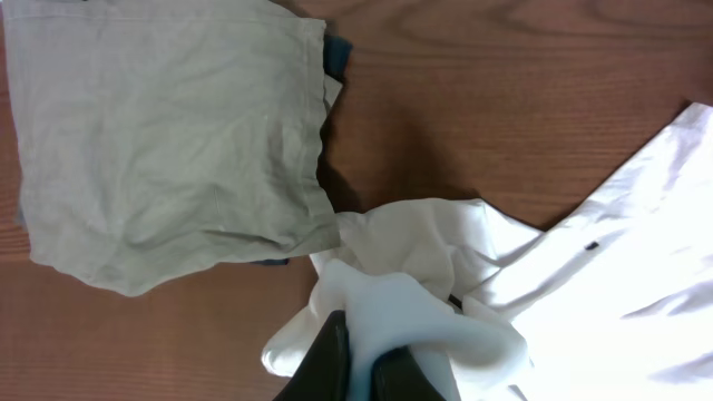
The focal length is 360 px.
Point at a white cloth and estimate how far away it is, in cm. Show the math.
Pixel: (169, 94)
Opposite edges: (19, 147), (321, 147)
Size in pixels = 321 − 19 = 302 px
True size ≈ 27.1 cm
Distance = focal length × true size ÷ size in pixels = 360 × 27.1 ÷ 302 = 32.3 cm
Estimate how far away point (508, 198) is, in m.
0.352
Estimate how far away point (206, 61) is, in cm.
31.7
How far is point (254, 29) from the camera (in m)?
0.325
